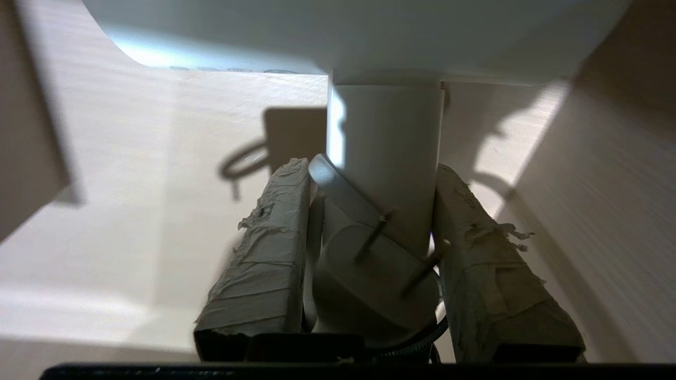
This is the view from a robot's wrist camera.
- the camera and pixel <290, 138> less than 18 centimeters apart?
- no
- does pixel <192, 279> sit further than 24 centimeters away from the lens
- yes
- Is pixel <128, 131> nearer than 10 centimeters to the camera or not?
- no
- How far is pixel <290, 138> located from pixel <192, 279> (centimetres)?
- 25.7 centimeters
